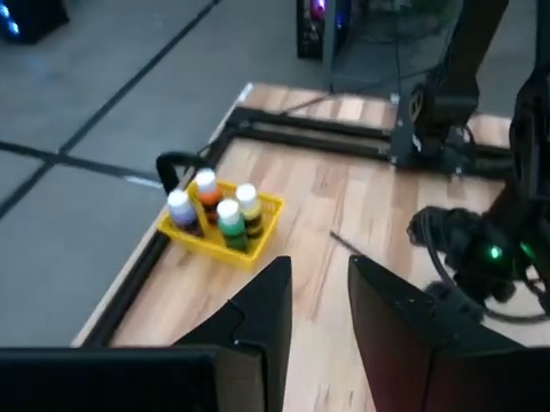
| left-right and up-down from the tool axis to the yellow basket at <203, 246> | 13.1 centimetres left, then 16.5 centimetres down |
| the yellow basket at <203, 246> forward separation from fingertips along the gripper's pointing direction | 36.2 centimetres |
